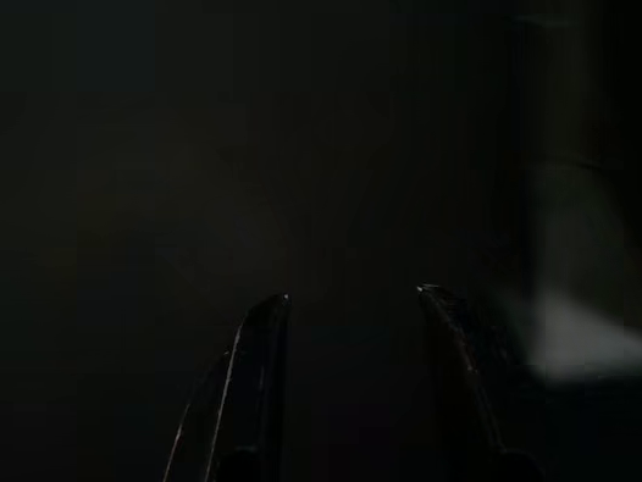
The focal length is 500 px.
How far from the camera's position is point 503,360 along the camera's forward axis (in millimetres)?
82

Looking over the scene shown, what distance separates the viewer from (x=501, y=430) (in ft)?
0.217

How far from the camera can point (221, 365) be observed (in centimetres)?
8.2

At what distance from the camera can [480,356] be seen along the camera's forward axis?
0.259 feet

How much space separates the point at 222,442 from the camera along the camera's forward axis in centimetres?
6.7

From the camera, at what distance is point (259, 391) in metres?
0.073

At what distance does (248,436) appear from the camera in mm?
67

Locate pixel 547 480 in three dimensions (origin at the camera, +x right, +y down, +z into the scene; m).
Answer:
(0.027, 0.029, 0.061)

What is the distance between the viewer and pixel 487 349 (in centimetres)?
8.2

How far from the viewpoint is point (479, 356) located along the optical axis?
0.079 meters
